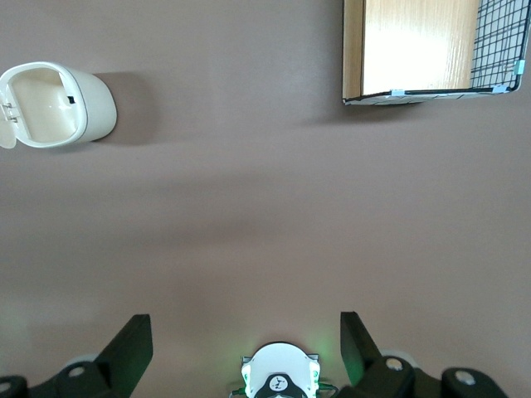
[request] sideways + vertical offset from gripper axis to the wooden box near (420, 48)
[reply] 21.9 cm right, 22.6 cm up
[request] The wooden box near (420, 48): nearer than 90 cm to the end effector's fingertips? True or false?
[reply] true
